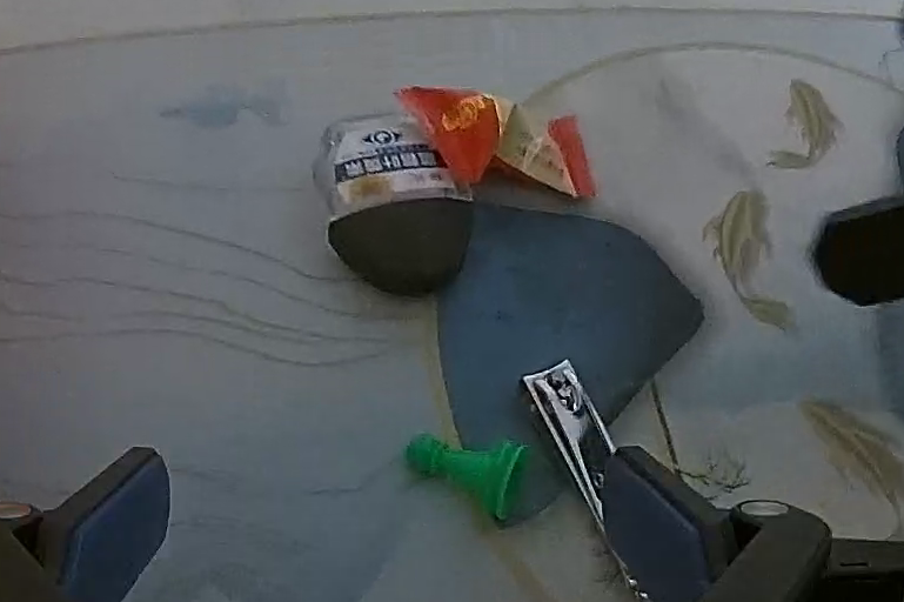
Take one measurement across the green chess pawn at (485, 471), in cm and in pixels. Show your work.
Real size ≈ 2.5 cm
Opposite edges: (417, 437), (523, 490)
Size in pixels = sqrt((523 - 417)^2 + (490 - 437)^2) = 119 px
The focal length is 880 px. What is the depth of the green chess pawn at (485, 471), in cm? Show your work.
Depth = focal length * real size / size in pixels = 880 * 2.5 / 119 = 18.5 cm
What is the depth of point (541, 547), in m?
0.176
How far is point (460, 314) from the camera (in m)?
0.213
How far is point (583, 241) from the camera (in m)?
0.230
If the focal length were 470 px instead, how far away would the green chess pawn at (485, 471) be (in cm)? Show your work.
Depth = focal length * real size / size in pixels = 470 * 2.5 / 119 = 9.9 cm
